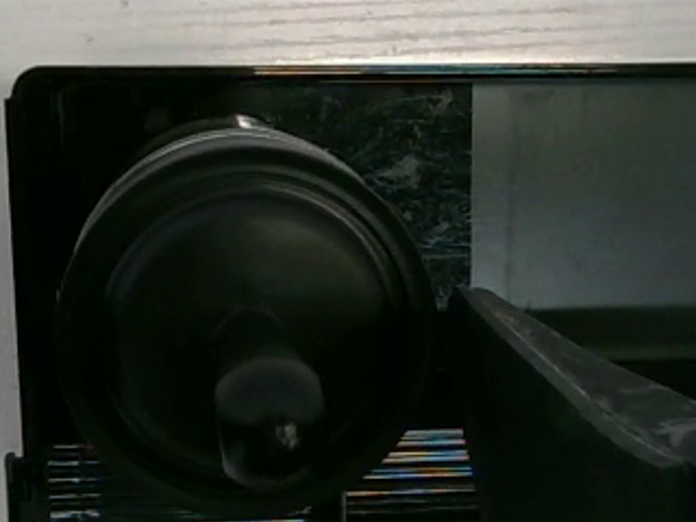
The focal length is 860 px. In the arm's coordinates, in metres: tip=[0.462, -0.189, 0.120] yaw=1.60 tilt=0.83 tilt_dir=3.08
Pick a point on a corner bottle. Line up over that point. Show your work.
Corner bottle: at (244, 355)
Where the gripper would land: (213, 304)
Gap right in the picture ≈ 0.002 m
Gap up in the picture ≈ -0.001 m
Picture right, in the arm's axes = (cos(yaw), sin(yaw)) = (cos(1.60), sin(1.60)) = (-0.029, 1.000)
Picture up, in the arm's axes = (-sin(yaw), cos(yaw)) = (-1.000, -0.029)
Move = gap right × picture right + gap up × picture up = 0.002 × (-0.029, 1.000) + (-0.001) × (-1.000, -0.029) = (0.001, 0.002) m
Target = tip + move = (0.462, -0.189) + (0.001, 0.002) = (0.463, -0.187) m
Length of the move = √(0.001² + 0.002²) = 0.002 m
Lined up to begin with (within 0.02 m)? 0.002 < 0.02, so yes
